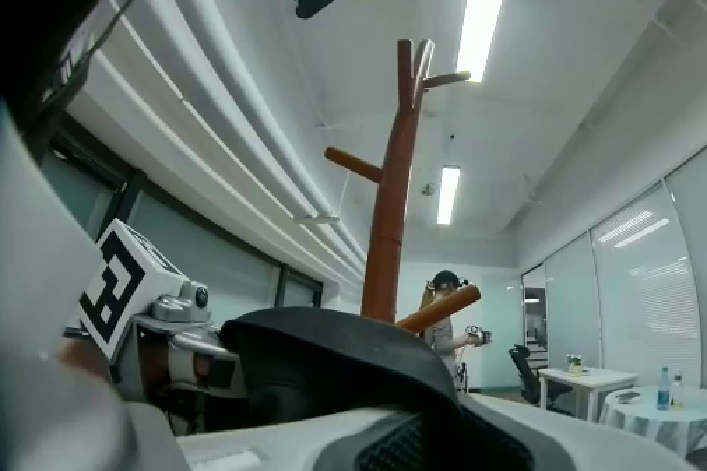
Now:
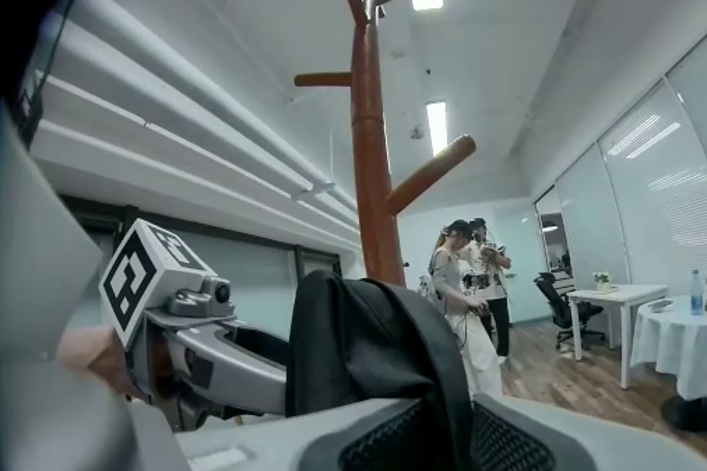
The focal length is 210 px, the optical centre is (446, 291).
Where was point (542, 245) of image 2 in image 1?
[522, 315]
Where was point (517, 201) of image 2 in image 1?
[506, 271]
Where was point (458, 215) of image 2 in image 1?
[448, 267]
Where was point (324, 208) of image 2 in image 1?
[322, 238]
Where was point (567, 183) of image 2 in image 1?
[555, 263]
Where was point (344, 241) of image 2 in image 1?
[332, 271]
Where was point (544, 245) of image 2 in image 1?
[524, 315]
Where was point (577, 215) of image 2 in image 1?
[560, 294]
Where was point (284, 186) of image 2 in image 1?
[290, 206]
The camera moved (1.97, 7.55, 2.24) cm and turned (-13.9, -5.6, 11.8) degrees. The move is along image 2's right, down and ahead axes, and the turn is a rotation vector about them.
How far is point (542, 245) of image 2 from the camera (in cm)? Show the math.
Match in image 1: (522, 315)
Lens distortion: small
Corrected for the turn = (522, 315) rotated by (13.9, 5.6, -11.8) degrees = (545, 245)
Parallax in x = 545 - 542 = 3 px, too small to triangulate
Depth ≈ 398.4 cm
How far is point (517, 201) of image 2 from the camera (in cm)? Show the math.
Match in image 1: (506, 271)
Lens distortion: small
Corrected for the turn = (506, 271) rotated by (13.9, 5.6, -11.8) degrees = (522, 200)
Parallax in x = 522 - 517 = 5 px, too small to triangulate
Depth ≈ 397.6 cm
